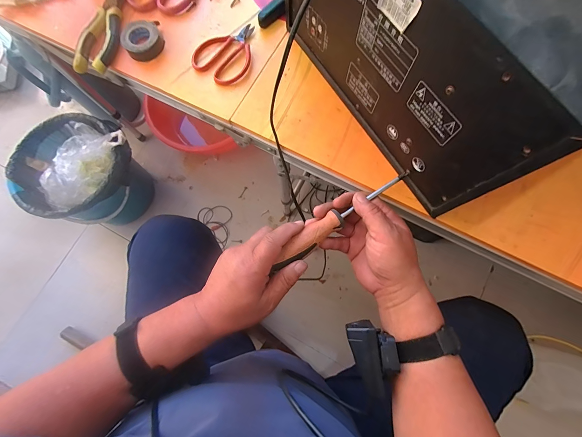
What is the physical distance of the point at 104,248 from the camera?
86.9 cm

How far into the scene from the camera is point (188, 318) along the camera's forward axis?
0.292 meters

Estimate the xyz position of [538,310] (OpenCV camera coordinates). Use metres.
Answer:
(0.734, 0.271, 0.810)

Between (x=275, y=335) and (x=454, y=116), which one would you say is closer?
(x=454, y=116)

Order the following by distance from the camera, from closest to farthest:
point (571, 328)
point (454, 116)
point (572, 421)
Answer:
point (454, 116) < point (572, 421) < point (571, 328)

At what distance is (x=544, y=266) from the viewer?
1.047 feet

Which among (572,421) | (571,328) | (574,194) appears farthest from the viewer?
(571,328)

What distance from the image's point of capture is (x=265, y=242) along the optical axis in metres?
0.294

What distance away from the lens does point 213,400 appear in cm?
26.0

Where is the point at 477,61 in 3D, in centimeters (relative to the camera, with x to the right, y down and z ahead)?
(12.7, -10.7, 18.6)

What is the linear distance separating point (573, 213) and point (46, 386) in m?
0.592

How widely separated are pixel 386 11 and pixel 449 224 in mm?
237

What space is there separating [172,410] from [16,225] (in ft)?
4.811

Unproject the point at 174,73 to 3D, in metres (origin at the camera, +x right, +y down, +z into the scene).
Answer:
(-0.168, -0.208, 0.393)

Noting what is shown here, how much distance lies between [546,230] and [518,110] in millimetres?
230

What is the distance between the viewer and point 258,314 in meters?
0.291

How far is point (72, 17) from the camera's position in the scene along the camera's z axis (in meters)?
0.436

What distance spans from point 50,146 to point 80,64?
1.690 feet

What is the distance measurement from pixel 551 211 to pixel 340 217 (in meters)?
0.262

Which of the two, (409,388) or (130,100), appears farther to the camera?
(130,100)

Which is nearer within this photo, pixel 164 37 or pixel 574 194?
pixel 574 194

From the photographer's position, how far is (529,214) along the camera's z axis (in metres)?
0.334

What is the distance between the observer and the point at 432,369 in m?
0.268
